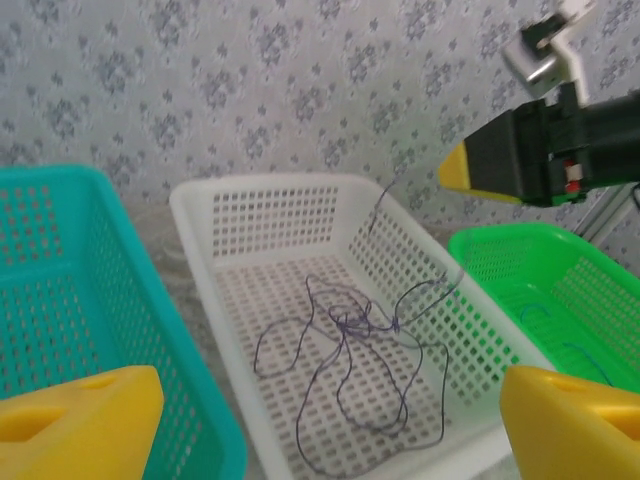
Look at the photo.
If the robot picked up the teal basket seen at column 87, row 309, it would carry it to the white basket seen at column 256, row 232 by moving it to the right in the frame.
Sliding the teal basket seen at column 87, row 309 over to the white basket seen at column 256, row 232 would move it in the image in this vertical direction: up.
